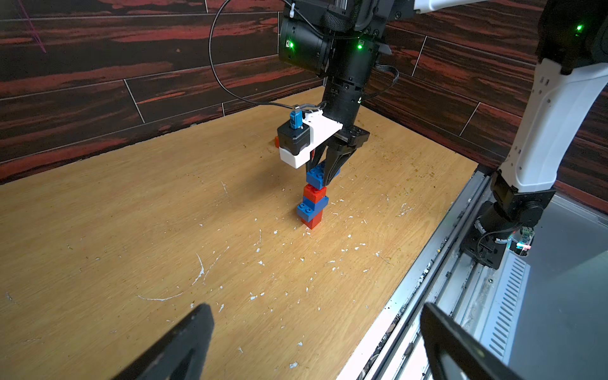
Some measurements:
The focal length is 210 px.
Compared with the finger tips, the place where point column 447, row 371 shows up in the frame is lower.
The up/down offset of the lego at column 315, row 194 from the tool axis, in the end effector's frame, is 9 cm down.
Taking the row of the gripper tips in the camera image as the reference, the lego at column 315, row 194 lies above it.
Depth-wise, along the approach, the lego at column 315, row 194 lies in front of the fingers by 27 cm.
